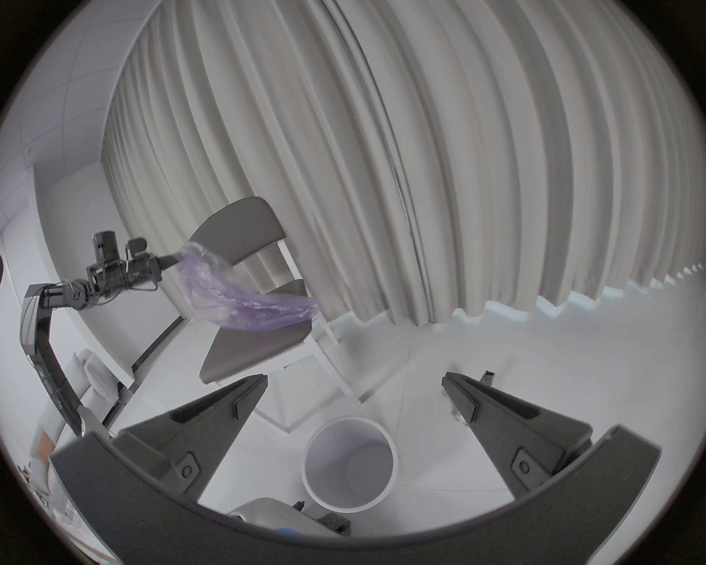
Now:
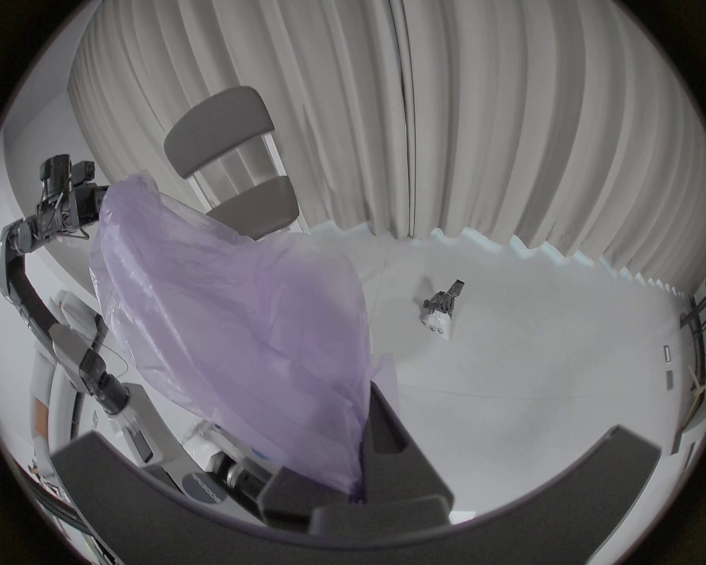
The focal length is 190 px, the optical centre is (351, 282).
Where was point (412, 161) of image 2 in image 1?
[420, 250]
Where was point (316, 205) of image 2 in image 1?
[334, 298]
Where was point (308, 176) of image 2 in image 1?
[324, 273]
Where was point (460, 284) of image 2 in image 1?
[490, 375]
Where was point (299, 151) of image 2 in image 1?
[312, 251]
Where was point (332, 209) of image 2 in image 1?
[350, 303]
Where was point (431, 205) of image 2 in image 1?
[448, 288]
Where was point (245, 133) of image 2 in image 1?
[262, 241]
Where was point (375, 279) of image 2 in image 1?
[400, 374]
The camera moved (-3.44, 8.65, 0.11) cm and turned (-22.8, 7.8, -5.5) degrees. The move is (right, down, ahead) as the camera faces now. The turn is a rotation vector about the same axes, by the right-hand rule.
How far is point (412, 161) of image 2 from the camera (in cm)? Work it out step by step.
Match in image 1: (420, 250)
Lens distortion: too large to triangulate
Depth by eye ≈ 61.2 cm
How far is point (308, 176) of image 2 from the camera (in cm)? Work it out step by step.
Match in image 1: (324, 273)
Lens distortion: too large to triangulate
Depth by eye ≈ 88.7 cm
